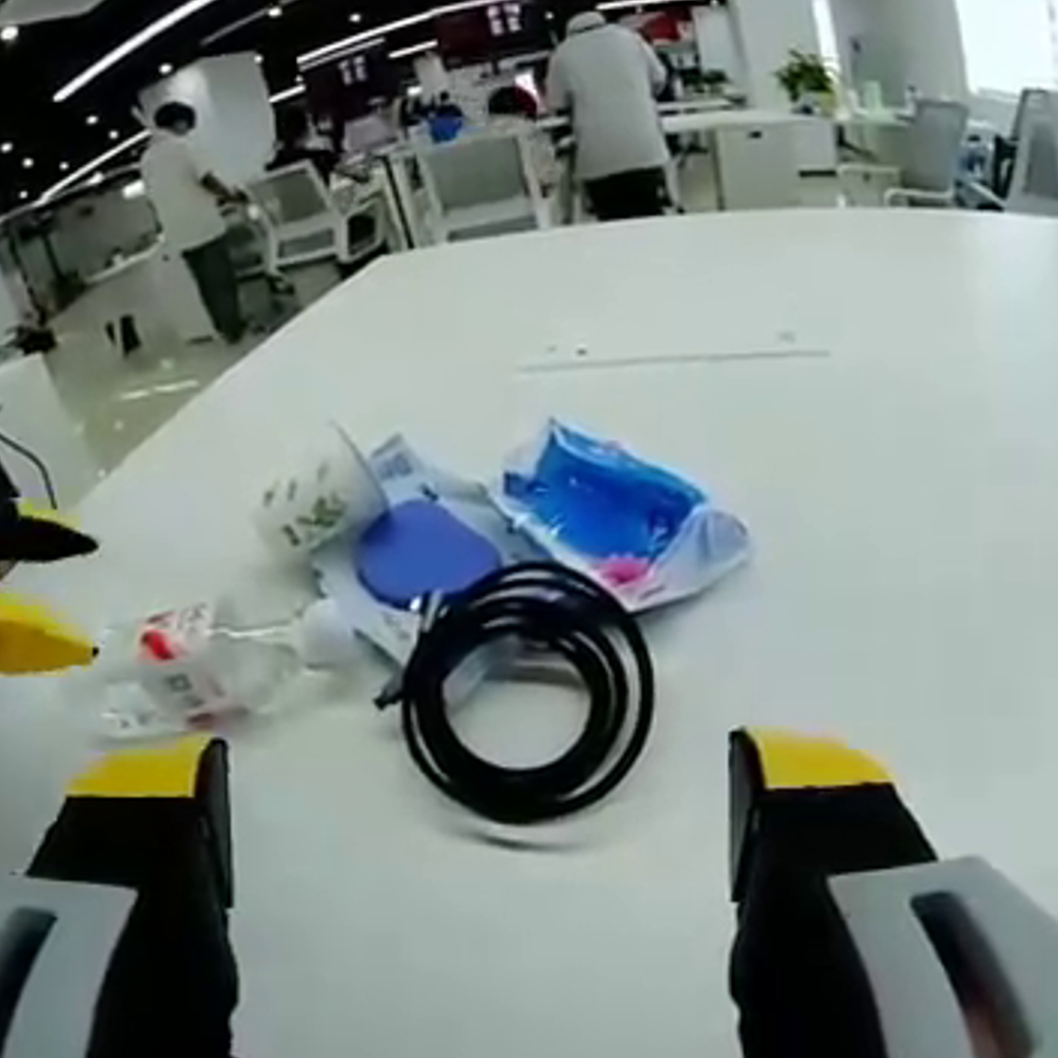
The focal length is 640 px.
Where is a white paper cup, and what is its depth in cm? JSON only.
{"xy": [328, 499], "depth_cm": 38.4}
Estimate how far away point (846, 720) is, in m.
0.23
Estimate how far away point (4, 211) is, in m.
4.54
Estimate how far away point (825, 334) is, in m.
0.53
